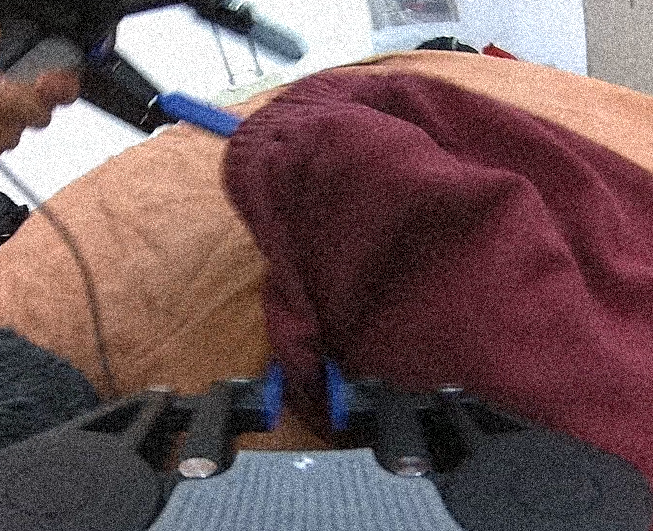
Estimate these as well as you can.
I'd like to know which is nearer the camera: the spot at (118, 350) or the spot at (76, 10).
the spot at (76, 10)

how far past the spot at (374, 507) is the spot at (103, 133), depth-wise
1246 millimetres

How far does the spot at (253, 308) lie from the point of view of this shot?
214 millimetres

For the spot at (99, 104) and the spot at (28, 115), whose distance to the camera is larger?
the spot at (99, 104)

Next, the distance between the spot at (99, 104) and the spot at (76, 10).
67 millimetres

